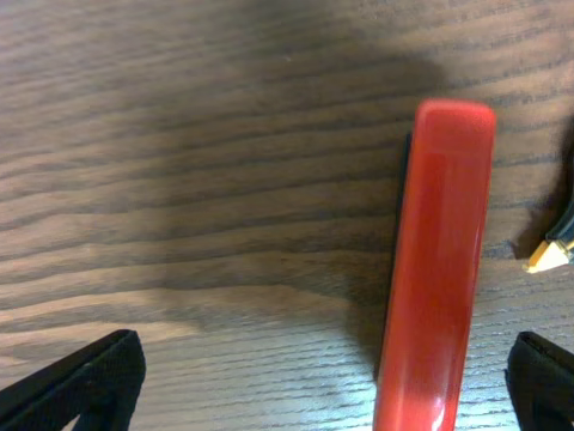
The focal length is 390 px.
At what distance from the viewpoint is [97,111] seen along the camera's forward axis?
0.159 meters

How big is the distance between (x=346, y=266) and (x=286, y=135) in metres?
0.052

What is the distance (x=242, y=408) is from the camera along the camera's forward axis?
146mm

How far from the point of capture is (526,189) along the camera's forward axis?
12.6cm

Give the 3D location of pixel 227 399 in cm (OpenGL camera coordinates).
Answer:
(-2.2, -6.9, -14.7)

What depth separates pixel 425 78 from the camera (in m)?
0.133

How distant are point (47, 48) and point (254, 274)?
0.124 metres

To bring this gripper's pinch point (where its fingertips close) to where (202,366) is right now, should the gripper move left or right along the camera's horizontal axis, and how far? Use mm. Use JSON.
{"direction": "left", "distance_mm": 39}

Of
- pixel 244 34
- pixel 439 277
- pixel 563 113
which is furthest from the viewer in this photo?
pixel 244 34

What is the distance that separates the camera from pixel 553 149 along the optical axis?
124mm

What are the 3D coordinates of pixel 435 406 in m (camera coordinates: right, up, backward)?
(0.041, -0.052, -0.102)

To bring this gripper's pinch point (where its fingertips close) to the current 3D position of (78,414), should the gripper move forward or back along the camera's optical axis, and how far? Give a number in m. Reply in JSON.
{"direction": "back", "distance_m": 0.018}

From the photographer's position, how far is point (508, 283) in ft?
0.415

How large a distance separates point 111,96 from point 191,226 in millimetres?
61

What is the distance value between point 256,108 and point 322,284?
0.069 metres

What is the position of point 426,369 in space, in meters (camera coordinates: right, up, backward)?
(0.038, -0.041, -0.101)

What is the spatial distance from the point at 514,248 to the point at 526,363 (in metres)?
0.055

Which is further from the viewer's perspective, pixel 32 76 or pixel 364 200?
pixel 32 76

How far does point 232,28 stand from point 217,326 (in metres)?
0.112

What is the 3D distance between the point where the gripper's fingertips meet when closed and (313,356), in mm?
49

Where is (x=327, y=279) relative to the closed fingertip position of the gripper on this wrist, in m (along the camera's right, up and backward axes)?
(0.007, 0.011, -0.045)

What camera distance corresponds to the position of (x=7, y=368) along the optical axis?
0.167 meters

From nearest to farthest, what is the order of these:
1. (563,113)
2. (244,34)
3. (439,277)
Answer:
(439,277), (563,113), (244,34)

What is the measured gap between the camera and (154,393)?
6.04 inches

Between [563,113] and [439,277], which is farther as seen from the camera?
[563,113]

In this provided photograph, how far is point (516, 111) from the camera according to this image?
4.98 inches
